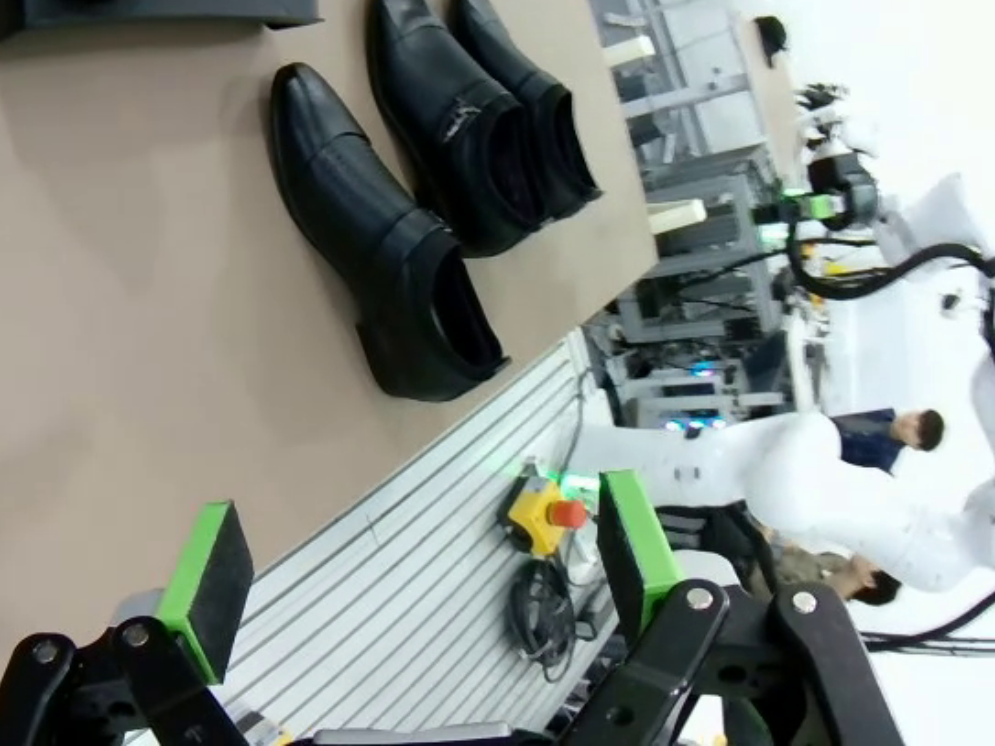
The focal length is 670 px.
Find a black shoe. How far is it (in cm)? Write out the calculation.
Position in the image: (429, 341)
Edge pixels: (288, 67), (460, 392)
Span in the image = √((460 − 288)² + (392 − 67)²) = 368 px
Actual span ≈ 27.0 cm
Distance from the camera = focal length × actual span ÷ span in the image = 670 × 27.0 ÷ 368 = 49.2 cm
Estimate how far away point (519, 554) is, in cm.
88.2
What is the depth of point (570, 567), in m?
0.941
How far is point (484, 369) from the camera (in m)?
0.490
